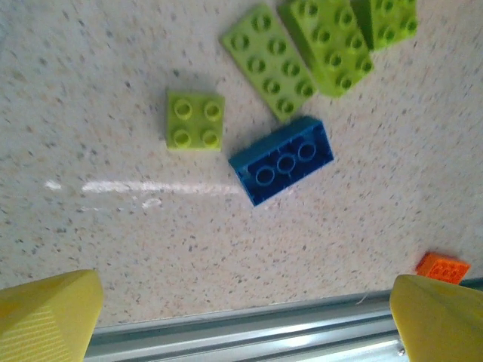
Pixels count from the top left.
Starting above the blue studded brick at <281, 160>, does the gripper need to move right in the image to reach the small lime square brick at <195, 121>?
Answer:
no
If the two objects switched spots, which would shift left in the camera's view, the lone orange brick at <443, 268> or the small lime square brick at <195, 121>?
Answer:
the lone orange brick
If someone viewed this photo upside down, would the lone orange brick at <443, 268> look lower than the blue studded brick at <281, 160> to them?
Answer:
no
If this image were mirrored left-to-right, would the blue studded brick at <281, 160> then be to the right or left of the lone orange brick at <443, 268>?
Answer:
right
If they were exactly equal in size, which would fill more of the frame: the lone orange brick at <443, 268> or the small lime square brick at <195, 121>?
Answer:
the small lime square brick
First claim: the lone orange brick at <443, 268> is closer to the camera than the small lime square brick at <195, 121>. Second claim: the small lime square brick at <195, 121> is closer to the camera than the lone orange brick at <443, 268>. Which should be accepted, the first claim or the second claim?
Answer:
the second claim
